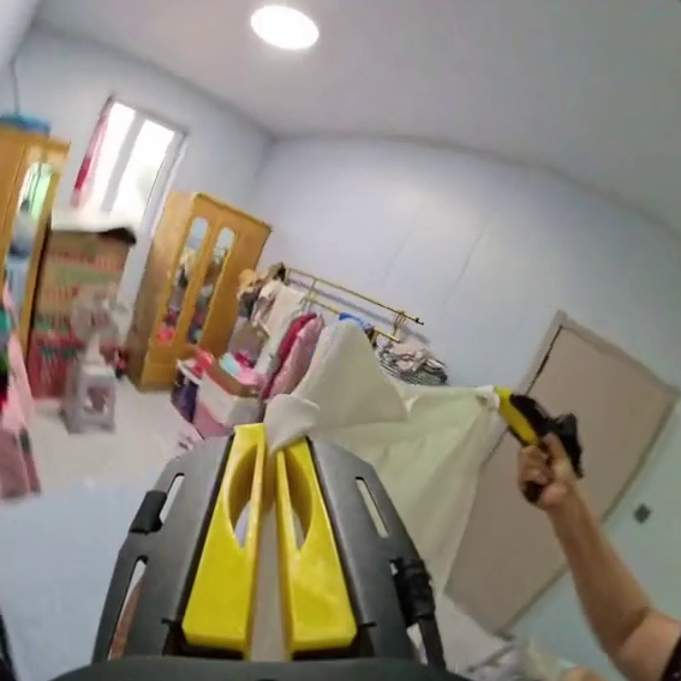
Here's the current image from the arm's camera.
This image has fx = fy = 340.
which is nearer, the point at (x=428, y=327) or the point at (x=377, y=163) point at (x=428, y=327)
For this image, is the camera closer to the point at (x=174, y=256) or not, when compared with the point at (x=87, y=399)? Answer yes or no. No
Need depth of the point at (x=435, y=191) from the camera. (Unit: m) 2.73
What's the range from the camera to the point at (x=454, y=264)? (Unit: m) 2.57
